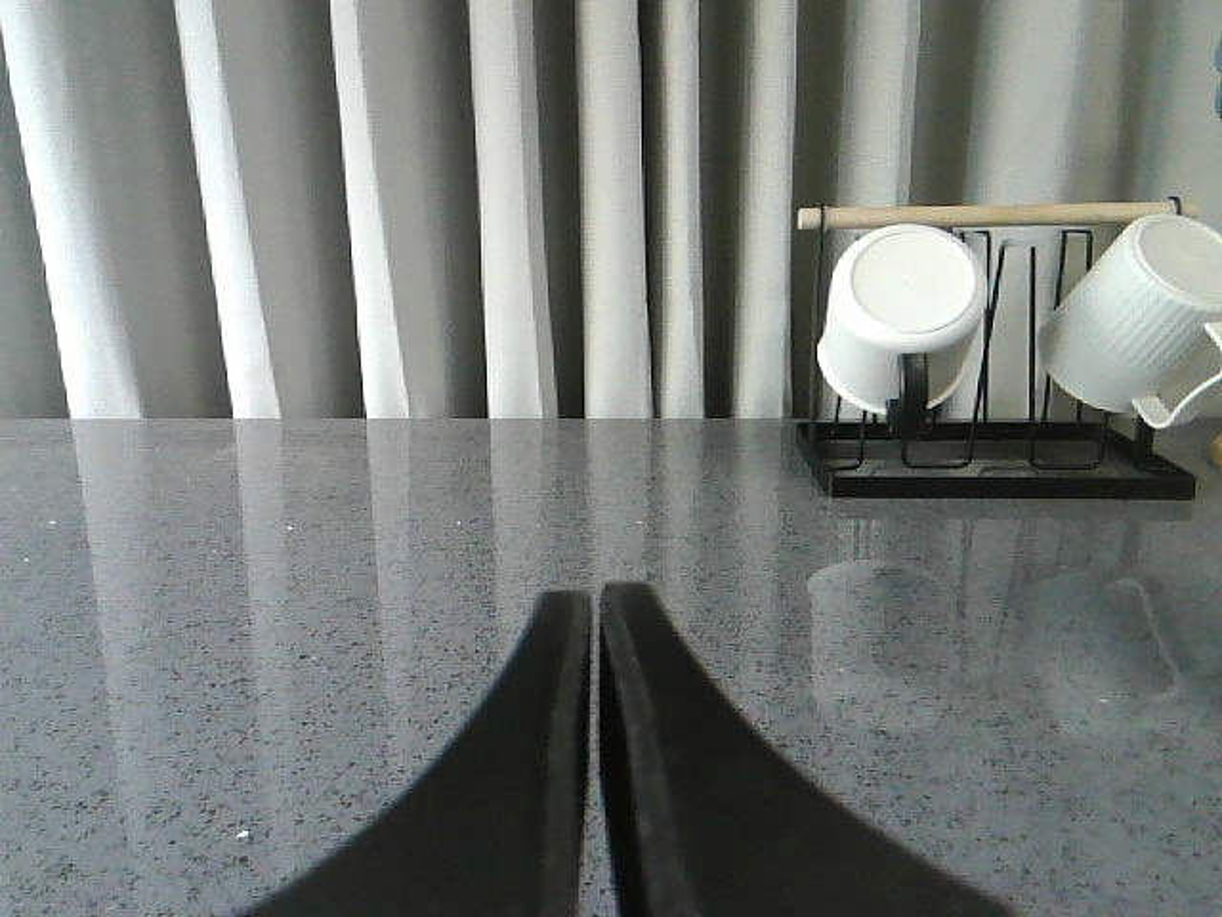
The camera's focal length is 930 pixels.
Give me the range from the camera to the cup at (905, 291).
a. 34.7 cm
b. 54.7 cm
b.
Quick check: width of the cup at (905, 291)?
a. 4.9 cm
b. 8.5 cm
b.
